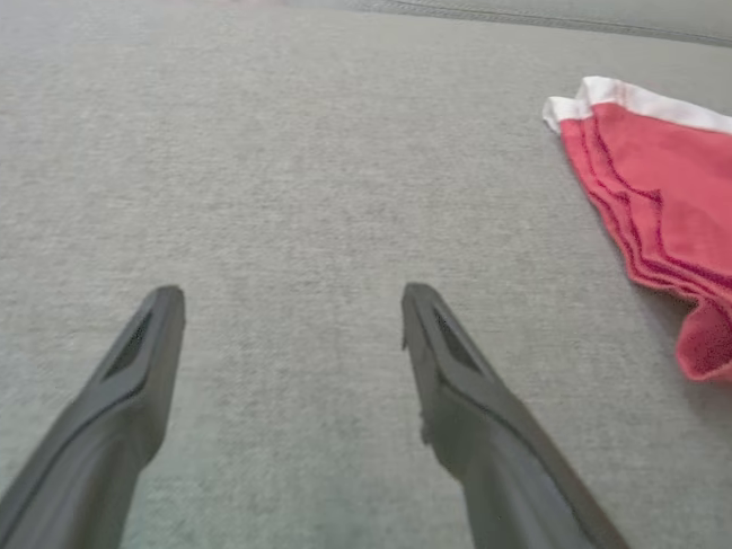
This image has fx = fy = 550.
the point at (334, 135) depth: 22 cm
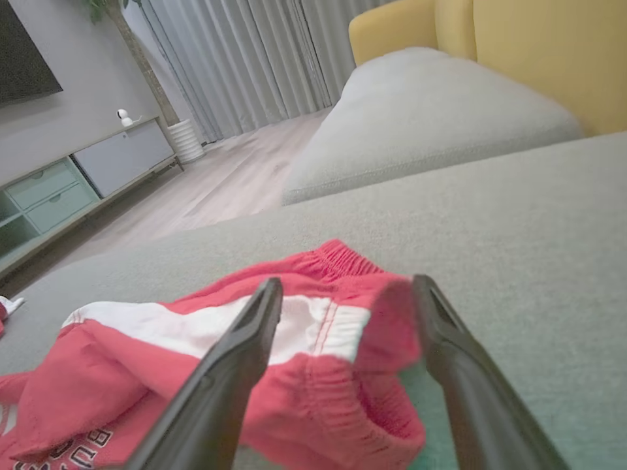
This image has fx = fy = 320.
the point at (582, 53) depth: 52 cm
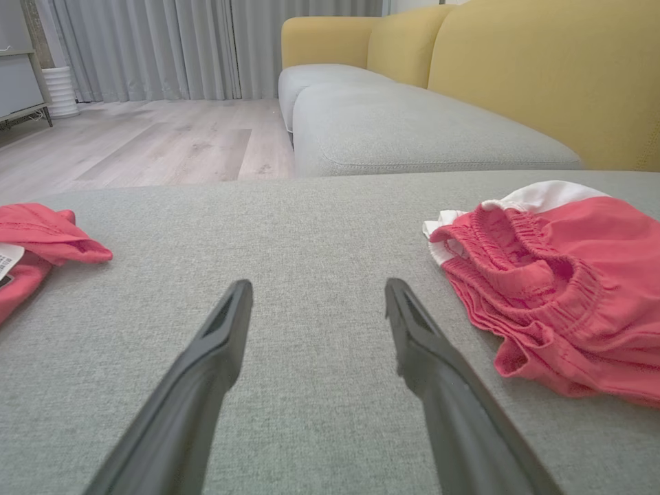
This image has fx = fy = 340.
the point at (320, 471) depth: 14 cm
